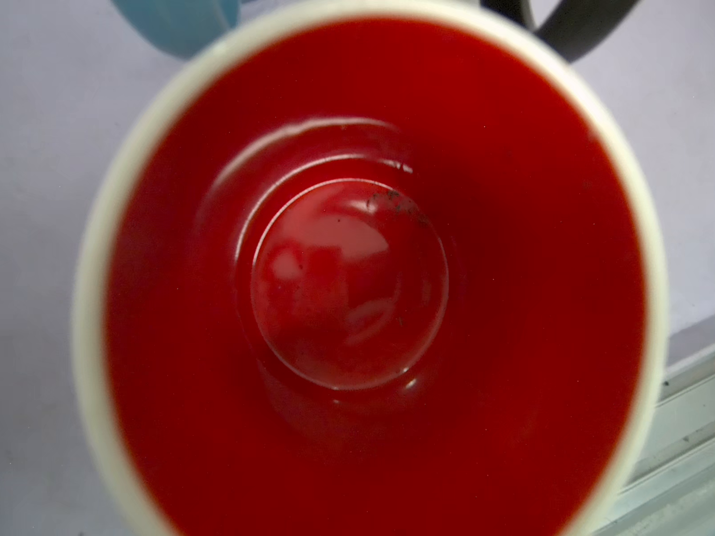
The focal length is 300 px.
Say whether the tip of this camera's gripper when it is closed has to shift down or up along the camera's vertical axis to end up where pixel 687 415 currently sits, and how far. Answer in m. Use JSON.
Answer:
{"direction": "down", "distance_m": 0.023}

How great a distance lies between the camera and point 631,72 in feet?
0.45

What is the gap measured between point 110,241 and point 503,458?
75 mm

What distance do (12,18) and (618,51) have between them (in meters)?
0.24

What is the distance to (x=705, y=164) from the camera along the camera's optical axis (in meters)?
0.14

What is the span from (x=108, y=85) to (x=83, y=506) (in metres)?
0.14

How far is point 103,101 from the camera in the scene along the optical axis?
108 mm

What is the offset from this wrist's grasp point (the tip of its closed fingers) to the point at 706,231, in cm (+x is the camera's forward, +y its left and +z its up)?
(5.1, -17.4, 6.6)

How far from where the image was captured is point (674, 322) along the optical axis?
0.14 m

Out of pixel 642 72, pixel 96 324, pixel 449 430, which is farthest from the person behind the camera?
pixel 642 72

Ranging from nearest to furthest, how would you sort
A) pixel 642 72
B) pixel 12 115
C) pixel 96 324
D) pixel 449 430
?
pixel 96 324 → pixel 449 430 → pixel 12 115 → pixel 642 72

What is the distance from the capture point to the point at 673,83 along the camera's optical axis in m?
0.14

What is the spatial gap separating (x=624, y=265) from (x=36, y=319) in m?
0.17

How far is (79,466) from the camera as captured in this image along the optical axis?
4.36 inches

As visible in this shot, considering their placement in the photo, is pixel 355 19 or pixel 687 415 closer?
pixel 355 19

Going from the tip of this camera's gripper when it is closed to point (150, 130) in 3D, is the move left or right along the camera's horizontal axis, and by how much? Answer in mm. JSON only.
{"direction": "left", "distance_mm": 27}

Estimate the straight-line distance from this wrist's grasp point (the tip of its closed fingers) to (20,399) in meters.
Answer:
0.12

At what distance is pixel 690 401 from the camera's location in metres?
0.15

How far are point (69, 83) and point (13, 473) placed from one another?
127mm

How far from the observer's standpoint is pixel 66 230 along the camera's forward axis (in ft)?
0.35

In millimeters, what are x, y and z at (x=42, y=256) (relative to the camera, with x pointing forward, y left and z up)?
(107, 109, 4)

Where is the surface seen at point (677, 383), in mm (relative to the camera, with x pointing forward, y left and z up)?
(154, -168, -56)

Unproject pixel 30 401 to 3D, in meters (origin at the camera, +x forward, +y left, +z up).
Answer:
(0.108, 0.112, -0.043)

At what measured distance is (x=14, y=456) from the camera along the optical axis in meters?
0.11

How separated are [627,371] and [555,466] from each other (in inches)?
0.78

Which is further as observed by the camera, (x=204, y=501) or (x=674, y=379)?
(x=674, y=379)
